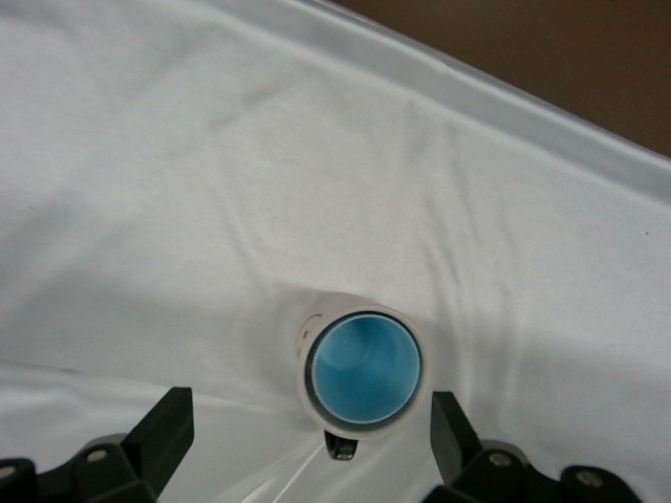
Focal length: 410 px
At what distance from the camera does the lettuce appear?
I can't see the lettuce here.
Do you have the mug in sight?
yes
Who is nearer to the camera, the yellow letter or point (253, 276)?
There isn't a yellow letter in this view.
I'd like the distance from the camera to point (467, 290).
I'd estimate 14.9 inches.
Find the blue cup. Give the pixel, then the depth in inches.
(364, 368), 13.5 inches
